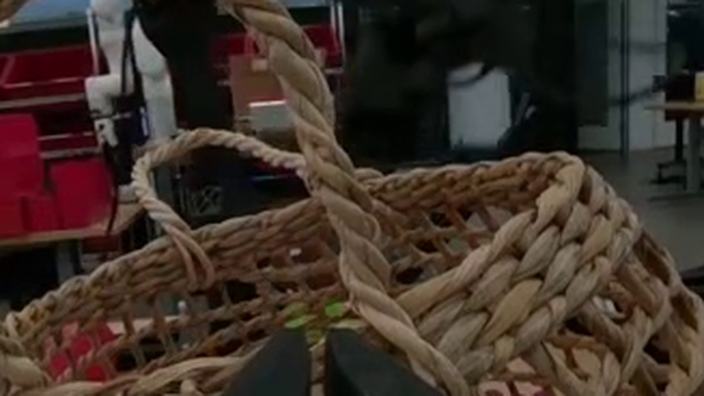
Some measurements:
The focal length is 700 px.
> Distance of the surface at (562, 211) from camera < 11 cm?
no
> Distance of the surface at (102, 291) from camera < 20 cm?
no
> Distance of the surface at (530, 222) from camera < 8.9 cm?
no
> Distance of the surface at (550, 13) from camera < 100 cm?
yes
